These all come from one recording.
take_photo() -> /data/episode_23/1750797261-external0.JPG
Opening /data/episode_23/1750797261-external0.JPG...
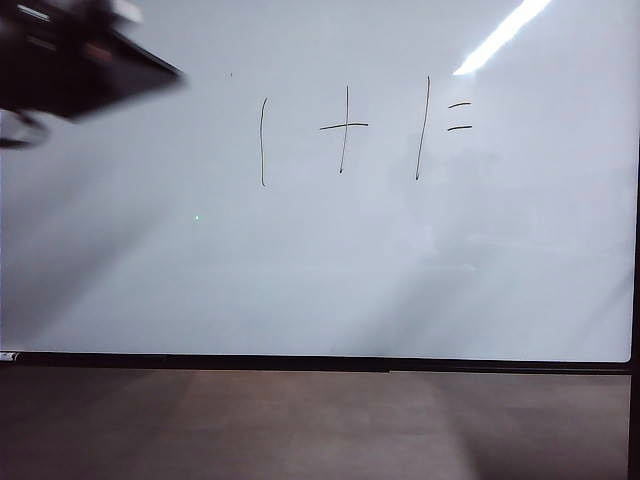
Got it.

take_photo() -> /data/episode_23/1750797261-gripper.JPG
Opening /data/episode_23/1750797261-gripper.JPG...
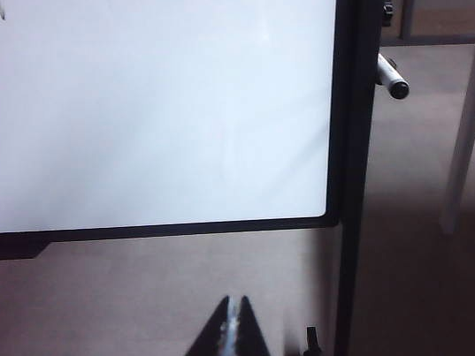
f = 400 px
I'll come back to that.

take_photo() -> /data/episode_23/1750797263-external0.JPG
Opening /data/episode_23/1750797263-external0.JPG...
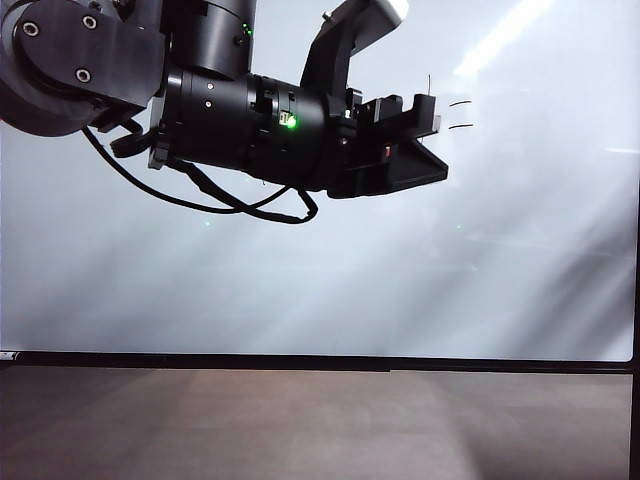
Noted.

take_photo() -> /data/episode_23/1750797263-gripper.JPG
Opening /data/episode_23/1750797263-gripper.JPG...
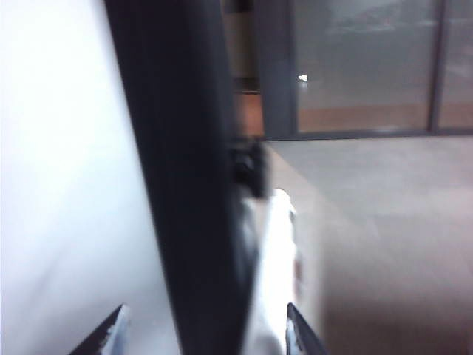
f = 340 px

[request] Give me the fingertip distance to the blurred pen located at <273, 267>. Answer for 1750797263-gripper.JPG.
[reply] 5.2 centimetres
